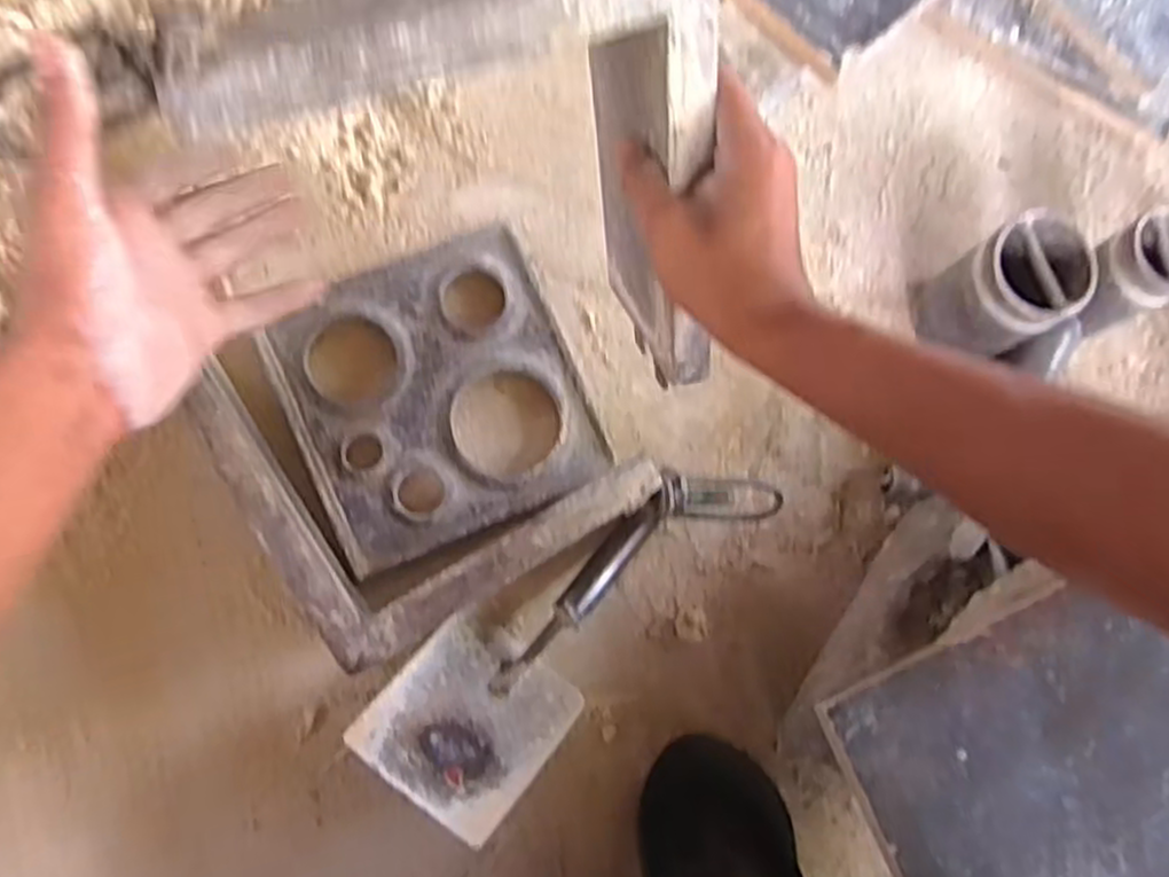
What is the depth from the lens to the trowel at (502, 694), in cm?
59.1
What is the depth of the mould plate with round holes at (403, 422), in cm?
62.4
